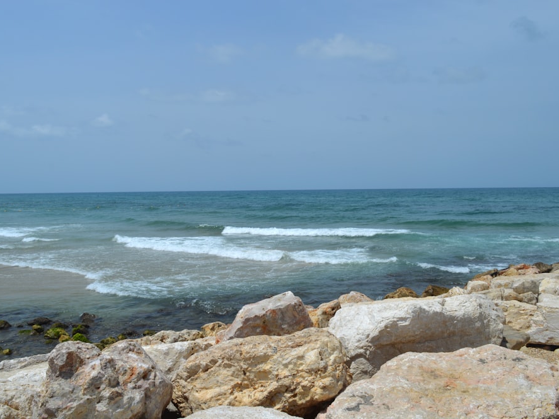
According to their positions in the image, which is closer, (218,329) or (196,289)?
(218,329)

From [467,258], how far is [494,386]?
1683 cm

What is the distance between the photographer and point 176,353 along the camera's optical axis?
522 cm

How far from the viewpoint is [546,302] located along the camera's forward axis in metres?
6.63

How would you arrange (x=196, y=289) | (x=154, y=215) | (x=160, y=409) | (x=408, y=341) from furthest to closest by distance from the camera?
(x=154, y=215) > (x=196, y=289) > (x=408, y=341) > (x=160, y=409)

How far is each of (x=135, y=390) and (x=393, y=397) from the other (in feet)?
6.42

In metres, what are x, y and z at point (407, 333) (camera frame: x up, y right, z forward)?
(-1.21, 1.24, 4.67)

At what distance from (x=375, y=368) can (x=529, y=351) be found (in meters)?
2.44

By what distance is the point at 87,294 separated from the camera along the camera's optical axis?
13369 millimetres

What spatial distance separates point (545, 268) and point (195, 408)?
13.8 m

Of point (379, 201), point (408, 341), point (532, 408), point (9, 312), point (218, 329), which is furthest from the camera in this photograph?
point (379, 201)

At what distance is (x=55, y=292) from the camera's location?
1367 centimetres

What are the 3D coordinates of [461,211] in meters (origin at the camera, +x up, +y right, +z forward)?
(-0.18, 16.71, 44.40)

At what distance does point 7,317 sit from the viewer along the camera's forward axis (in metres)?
11.1

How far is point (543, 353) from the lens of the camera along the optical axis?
5829mm

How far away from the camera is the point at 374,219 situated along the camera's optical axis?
3809 cm

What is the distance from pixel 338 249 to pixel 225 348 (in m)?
17.2

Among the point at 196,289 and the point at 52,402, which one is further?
the point at 196,289

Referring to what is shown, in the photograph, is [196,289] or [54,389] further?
[196,289]

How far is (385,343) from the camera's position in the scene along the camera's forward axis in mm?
4654

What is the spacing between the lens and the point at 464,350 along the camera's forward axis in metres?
4.09

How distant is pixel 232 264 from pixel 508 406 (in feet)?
49.1

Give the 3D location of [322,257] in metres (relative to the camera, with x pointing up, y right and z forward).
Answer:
(-1.89, 1.69, 18.90)
